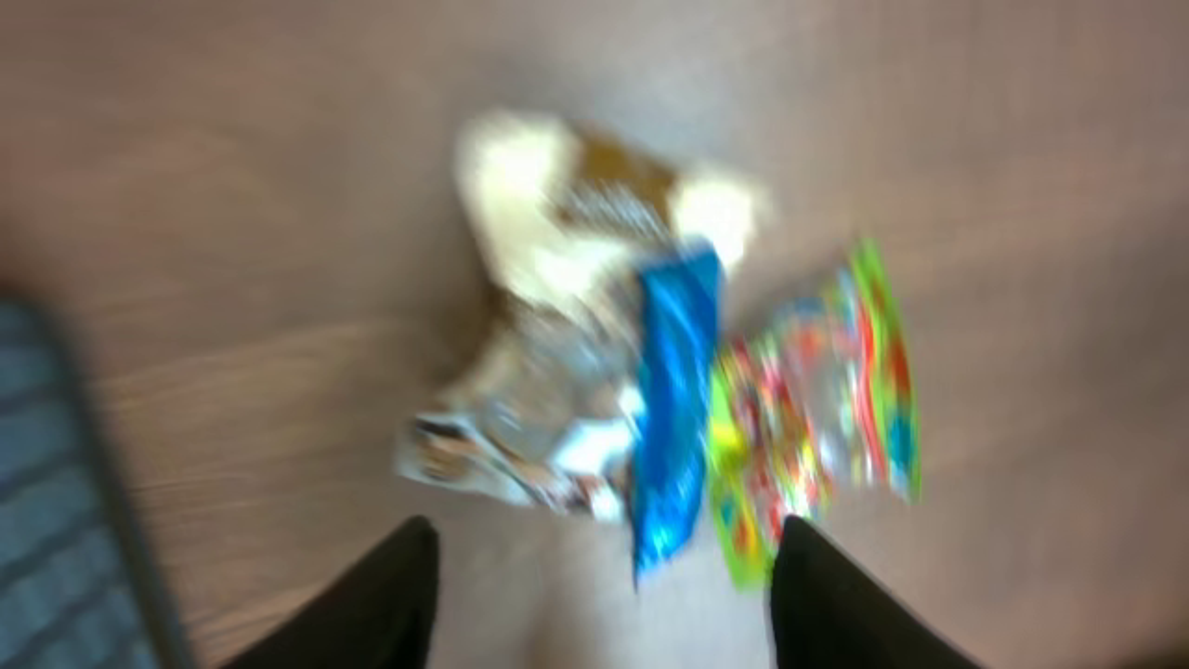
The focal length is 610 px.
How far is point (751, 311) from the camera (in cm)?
36.6
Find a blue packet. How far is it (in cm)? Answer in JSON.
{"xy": [682, 277], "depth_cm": 31.5}
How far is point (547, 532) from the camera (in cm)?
39.1
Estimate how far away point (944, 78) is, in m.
0.343
